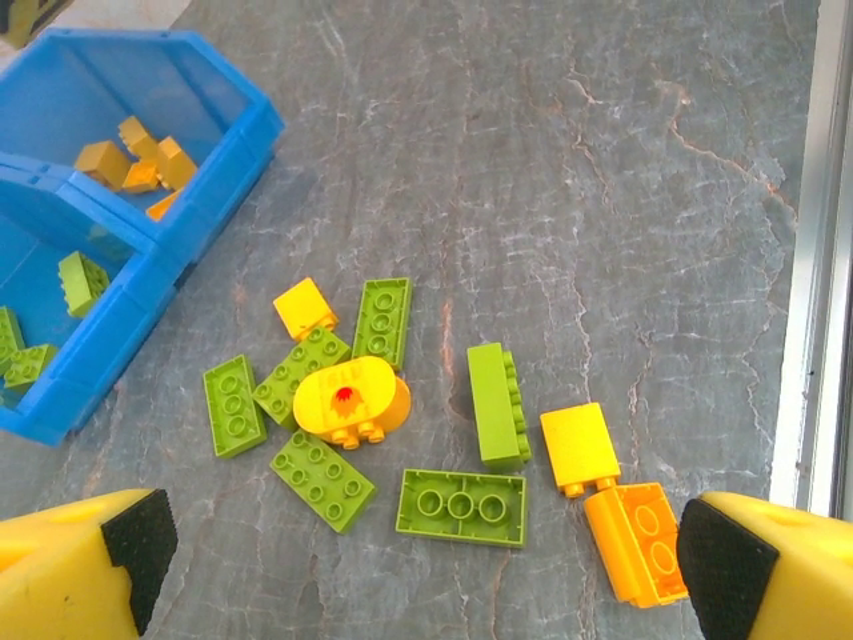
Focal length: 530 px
Using the orange lego at (632, 519) as the origin, is the studded green brick at (321, 350) up or down along the image's vertical axis?
(A) up
(B) down
A
is the orange lego at (632, 519) on the right or left of the robot hand in this shot?
(A) left
(B) right
B
The orange lego at (632, 519) is fixed in place; which horizontal direction should the studded green brick at (321, 350) be shifted to reach it?
(A) right
(B) left
A
The direction from the dropped green lego at (309, 466) to the studded green brick at (321, 350) in the image: down or up?
(A) up
(B) down
A
